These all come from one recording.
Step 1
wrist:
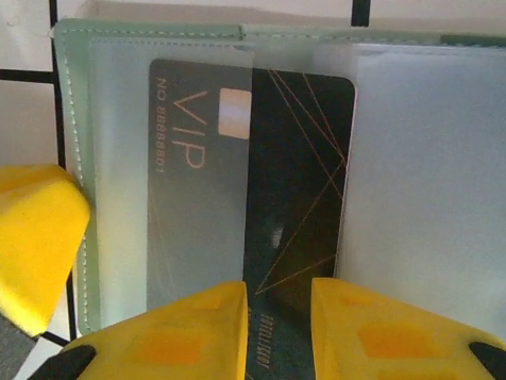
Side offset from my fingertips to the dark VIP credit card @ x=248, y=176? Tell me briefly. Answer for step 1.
Something like 0.3 in left.
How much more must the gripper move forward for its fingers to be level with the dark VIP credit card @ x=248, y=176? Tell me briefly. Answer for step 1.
0.8 in ahead.
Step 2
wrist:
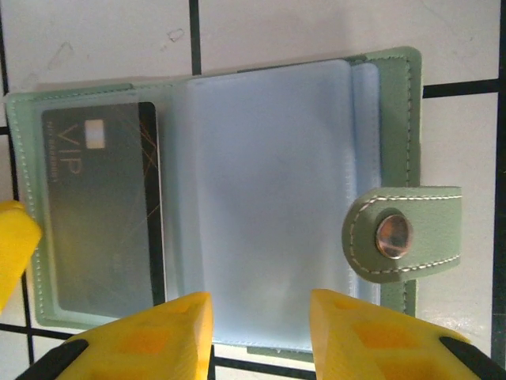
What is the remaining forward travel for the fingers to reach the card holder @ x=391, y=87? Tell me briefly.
Around 1.2 in to go.
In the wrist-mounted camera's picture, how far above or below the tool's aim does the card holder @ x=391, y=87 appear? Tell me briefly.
2.3 in up in the wrist view.
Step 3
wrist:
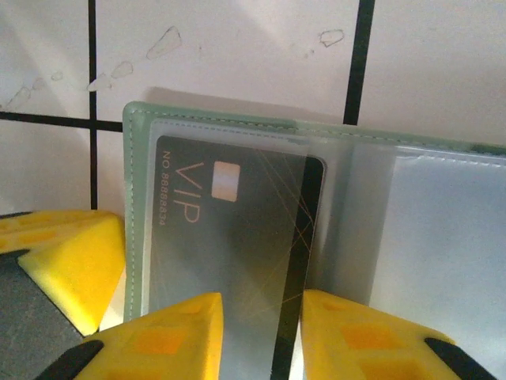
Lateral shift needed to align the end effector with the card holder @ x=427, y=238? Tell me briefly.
Approximately 1.6 in right.
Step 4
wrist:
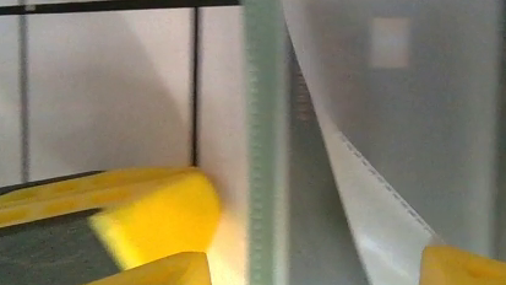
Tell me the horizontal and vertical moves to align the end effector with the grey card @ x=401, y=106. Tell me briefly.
0.8 in right and 0.9 in up, then it's aligned.
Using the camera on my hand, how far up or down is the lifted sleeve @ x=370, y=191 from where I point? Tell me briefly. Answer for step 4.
That's 0.1 in up, gripper frame.
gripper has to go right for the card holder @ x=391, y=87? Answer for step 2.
yes
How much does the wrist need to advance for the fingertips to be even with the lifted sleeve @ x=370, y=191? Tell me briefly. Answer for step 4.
The lifted sleeve @ x=370, y=191: 0.9 in.
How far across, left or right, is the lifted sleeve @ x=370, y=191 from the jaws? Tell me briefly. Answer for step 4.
0.5 in right.
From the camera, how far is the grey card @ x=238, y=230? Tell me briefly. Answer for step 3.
Roughly 3.6 in.
